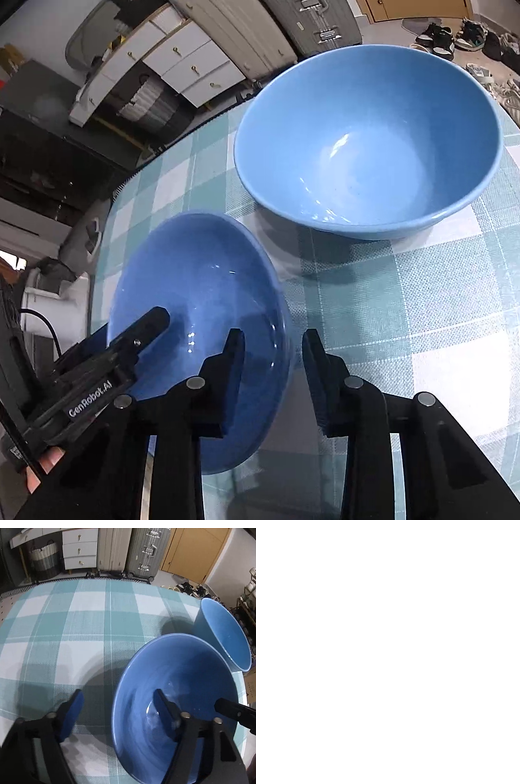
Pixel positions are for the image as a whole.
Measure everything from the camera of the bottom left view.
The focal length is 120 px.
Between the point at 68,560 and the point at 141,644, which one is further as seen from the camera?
the point at 68,560

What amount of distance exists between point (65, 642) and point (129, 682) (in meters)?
0.15

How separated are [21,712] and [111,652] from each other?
7.40 inches

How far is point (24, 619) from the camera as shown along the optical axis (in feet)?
0.63

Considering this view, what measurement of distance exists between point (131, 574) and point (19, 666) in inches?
53.00

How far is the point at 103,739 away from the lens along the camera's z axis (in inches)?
5.37

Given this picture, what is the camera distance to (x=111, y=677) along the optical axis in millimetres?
179

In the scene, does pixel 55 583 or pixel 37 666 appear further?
pixel 55 583

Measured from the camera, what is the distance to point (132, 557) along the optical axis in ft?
3.02

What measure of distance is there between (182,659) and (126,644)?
100 millimetres

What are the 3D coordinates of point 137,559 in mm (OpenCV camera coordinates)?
(123, -983, 935)

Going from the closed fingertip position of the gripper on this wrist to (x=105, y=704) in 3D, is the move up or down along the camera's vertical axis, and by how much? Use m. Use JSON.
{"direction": "down", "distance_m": 0.031}

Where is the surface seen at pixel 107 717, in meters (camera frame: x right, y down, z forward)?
(-0.027, 0.086, 0.152)

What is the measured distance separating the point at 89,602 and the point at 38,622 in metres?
0.12

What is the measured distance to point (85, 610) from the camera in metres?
0.23

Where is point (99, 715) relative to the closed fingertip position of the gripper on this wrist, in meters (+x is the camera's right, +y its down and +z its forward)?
(-0.028, 0.046, 0.022)

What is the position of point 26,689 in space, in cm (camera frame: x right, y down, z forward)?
(-16.3, 5.4, 13.8)

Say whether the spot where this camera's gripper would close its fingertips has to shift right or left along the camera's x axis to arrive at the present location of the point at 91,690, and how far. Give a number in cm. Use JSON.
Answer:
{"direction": "left", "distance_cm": 4.3}

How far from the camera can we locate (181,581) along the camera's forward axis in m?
1.45

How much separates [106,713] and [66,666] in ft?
0.31

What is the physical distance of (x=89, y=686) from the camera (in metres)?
0.17

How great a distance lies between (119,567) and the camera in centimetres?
103.0

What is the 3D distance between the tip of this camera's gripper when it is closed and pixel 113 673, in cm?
5.6

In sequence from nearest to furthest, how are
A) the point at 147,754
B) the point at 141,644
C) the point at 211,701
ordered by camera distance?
the point at 147,754 → the point at 211,701 → the point at 141,644

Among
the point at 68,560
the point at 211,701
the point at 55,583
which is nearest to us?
the point at 211,701

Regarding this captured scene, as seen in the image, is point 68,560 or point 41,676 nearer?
point 41,676

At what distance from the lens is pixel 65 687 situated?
0.16 m
